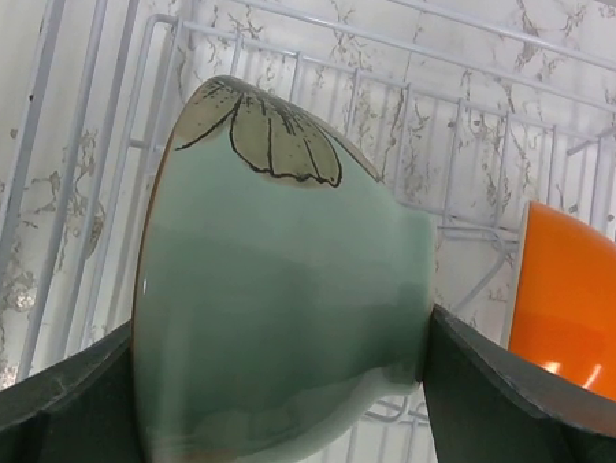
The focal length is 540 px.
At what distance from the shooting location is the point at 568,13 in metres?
0.34

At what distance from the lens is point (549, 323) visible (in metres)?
0.18

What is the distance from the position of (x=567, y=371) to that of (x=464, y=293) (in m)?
0.12

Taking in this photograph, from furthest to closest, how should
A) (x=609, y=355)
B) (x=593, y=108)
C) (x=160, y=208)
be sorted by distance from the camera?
1. (x=593, y=108)
2. (x=609, y=355)
3. (x=160, y=208)

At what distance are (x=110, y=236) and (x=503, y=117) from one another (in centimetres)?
22.9

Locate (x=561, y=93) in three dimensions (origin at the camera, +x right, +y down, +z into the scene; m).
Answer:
(0.154, -0.083, 0.326)

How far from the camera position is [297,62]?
289mm

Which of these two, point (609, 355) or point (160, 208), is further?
point (609, 355)

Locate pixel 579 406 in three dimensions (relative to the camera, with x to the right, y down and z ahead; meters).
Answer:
(0.041, 0.026, 0.080)

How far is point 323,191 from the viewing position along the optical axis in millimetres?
117

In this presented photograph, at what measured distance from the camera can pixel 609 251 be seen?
19.6cm

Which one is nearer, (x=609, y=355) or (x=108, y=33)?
(x=609, y=355)

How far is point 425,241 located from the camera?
13.3 centimetres

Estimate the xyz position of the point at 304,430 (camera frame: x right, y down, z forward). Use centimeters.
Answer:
(-0.1, 4.3, 11.6)

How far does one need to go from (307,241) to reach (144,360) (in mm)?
40

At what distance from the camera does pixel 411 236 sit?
0.13m

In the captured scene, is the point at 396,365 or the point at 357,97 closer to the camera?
the point at 396,365

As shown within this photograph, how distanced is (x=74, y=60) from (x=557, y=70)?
0.28 m

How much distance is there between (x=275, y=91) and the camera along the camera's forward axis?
0.938 feet

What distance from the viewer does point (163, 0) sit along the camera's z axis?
0.28 meters

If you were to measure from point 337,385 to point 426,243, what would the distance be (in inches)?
1.64

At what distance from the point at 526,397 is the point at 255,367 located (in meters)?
0.05

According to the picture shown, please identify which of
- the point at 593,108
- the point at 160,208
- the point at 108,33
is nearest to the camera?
the point at 160,208
